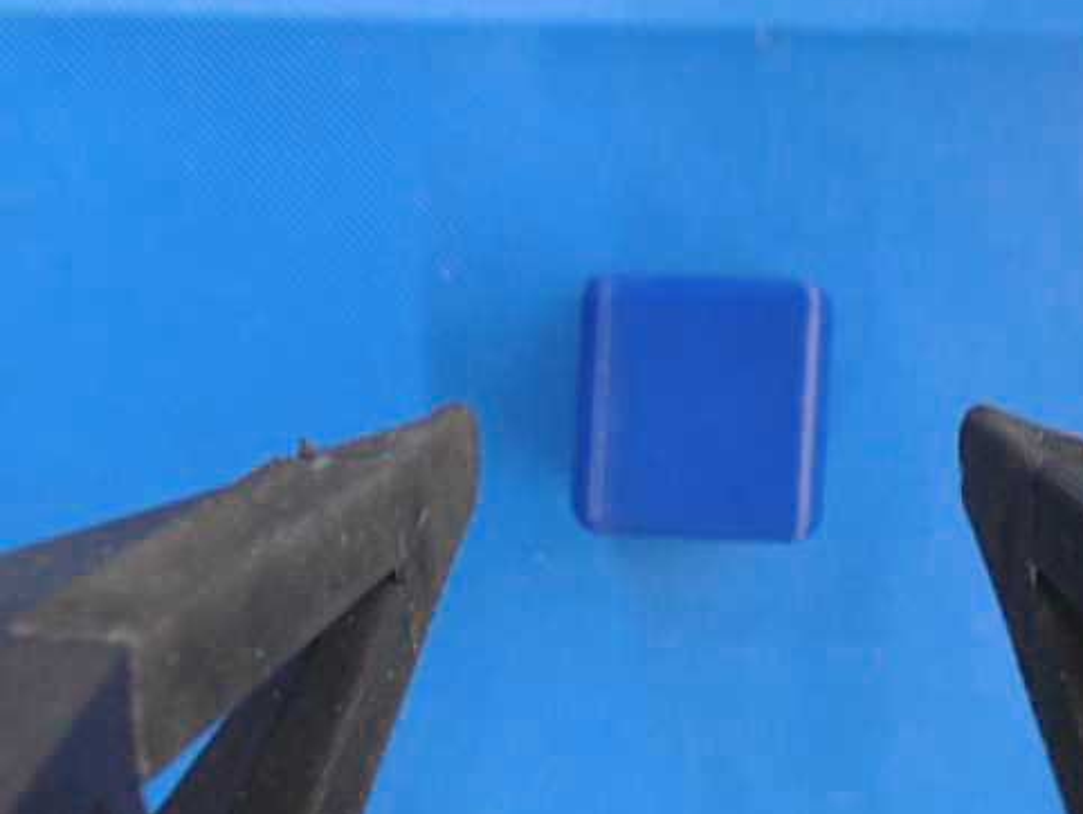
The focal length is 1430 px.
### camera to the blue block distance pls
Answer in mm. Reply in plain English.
221 millimetres or so.

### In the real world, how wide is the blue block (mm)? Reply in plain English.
I'd estimate 37 millimetres.

